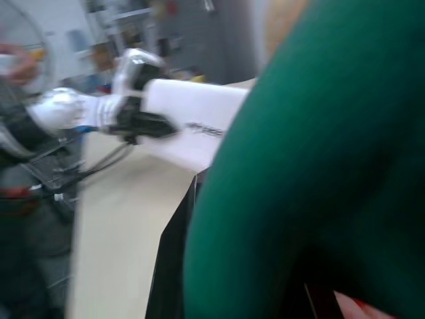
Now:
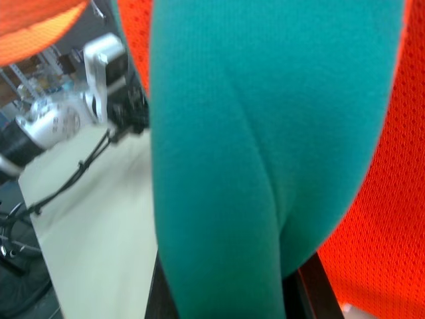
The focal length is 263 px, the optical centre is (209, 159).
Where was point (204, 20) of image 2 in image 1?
out of view
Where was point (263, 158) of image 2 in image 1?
out of view
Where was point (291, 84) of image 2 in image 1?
out of view
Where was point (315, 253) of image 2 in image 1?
out of view
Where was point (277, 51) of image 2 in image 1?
out of view
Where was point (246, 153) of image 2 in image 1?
out of view
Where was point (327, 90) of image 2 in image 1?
out of view
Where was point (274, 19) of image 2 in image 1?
out of view
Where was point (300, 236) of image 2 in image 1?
out of view
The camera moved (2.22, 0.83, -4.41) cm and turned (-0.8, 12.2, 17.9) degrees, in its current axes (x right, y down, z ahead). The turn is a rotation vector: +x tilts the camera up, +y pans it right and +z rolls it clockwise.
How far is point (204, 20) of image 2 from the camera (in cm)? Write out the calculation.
In image 1: out of view, so can't triangulate
Estimated depth ≈ 5.1 cm
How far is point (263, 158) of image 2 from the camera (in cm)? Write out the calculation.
In image 1: out of view, so can't triangulate
Estimated depth ≈ 5.4 cm
